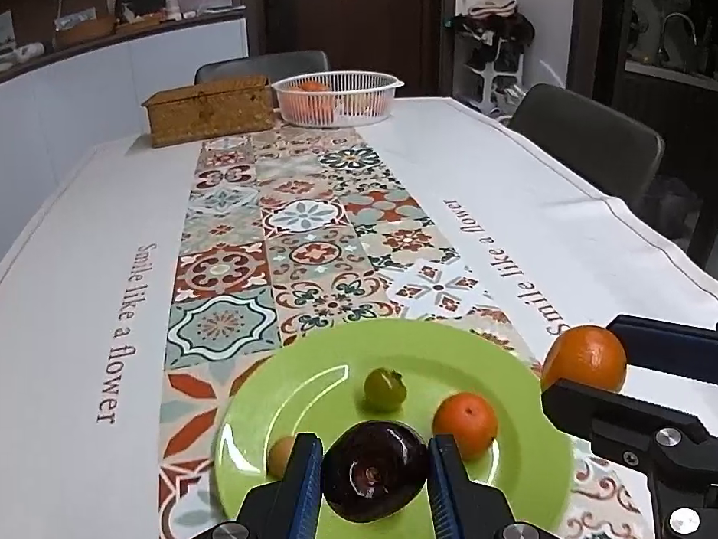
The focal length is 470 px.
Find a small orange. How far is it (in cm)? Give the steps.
Pixel: (466, 416)
Edges: (443, 402), (490, 442)
Size in pixels = √((490 - 443)² + (442 - 402)²) = 62 px
Real size ≈ 3.8 cm
Distance from the camera = focal length × real size / size in pixels = 470 × 3.8 / 62 = 28.8 cm
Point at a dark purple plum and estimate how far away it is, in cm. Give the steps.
Pixel: (377, 465)
Edges: (329, 504), (416, 435)
Size in pixels = √((416 - 329)² + (504 - 435)²) = 111 px
Real size ≈ 2.8 cm
Distance from the camera = focal length × real size / size in pixels = 470 × 2.8 / 111 = 11.9 cm
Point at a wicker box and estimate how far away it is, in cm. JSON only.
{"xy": [194, 112], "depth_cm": 79.8}
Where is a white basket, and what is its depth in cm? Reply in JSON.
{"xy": [356, 99], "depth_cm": 80.2}
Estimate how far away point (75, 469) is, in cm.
27.2
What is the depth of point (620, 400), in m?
0.117
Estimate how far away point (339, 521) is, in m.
0.250
